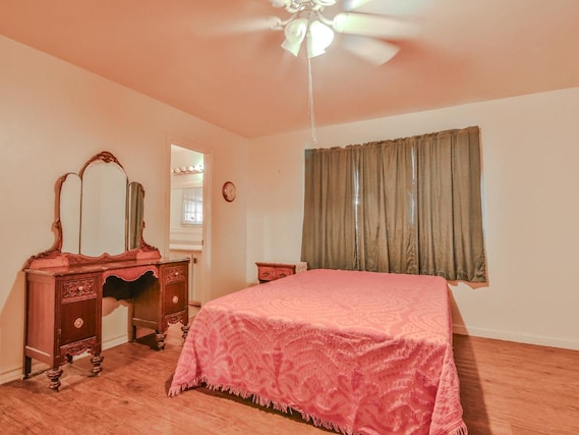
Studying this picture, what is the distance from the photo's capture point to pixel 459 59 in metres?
2.43

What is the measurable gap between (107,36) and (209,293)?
290cm

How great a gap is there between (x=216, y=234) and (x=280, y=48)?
8.33 ft

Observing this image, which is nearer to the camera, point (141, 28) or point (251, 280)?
point (141, 28)

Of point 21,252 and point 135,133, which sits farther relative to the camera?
point 135,133

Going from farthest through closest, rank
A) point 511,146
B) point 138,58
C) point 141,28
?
point 511,146 → point 138,58 → point 141,28

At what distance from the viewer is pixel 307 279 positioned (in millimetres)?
2930

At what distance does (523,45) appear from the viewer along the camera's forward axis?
7.25 ft

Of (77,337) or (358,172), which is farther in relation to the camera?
(358,172)

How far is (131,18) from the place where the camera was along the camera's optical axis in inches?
79.3

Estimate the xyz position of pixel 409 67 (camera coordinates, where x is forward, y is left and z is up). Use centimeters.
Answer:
(257, -102, 126)

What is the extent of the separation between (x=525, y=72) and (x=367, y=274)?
2312mm

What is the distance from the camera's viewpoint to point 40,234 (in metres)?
2.43

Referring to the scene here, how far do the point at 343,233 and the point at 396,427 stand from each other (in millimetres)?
2538

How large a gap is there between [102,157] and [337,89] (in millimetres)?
2289

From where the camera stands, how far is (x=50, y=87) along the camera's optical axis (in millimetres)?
2504

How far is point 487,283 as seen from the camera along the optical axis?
315 centimetres

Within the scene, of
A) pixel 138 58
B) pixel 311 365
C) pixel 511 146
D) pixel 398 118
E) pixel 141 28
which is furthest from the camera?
pixel 398 118

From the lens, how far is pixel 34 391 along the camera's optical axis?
2114 millimetres

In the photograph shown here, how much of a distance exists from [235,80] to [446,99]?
2.18m

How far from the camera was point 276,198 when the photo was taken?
4.57 m

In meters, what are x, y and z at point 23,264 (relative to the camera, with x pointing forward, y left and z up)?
(2.35, 1.99, -0.35)

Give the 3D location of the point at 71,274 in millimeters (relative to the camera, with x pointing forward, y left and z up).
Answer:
(2181, 1518, -398)
